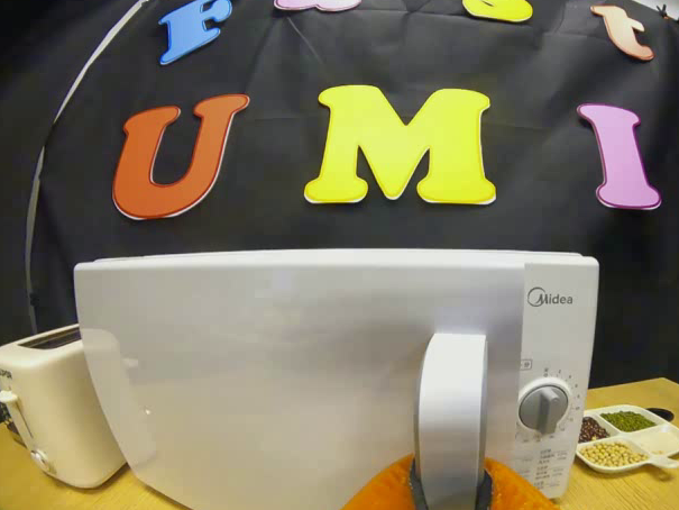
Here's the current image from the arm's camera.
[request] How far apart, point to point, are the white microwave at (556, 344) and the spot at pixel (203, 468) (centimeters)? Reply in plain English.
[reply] The segment joining the white microwave at (556, 344) and the spot at pixel (203, 468) has a length of 25.0 cm.
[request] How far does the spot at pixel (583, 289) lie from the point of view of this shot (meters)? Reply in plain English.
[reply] The range from the camera to the spot at pixel (583, 289) is 0.190 m.
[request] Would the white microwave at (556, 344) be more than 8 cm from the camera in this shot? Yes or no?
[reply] Yes
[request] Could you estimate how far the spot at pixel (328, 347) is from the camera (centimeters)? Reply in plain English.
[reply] Relative to the camera, the spot at pixel (328, 347) sits at a depth of 14.5 cm.
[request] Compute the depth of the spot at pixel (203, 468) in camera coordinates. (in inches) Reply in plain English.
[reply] In camera coordinates, the spot at pixel (203, 468) has a depth of 7.1 in.
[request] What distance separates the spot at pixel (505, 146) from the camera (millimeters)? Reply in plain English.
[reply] The spot at pixel (505, 146) has a depth from the camera of 619 mm.
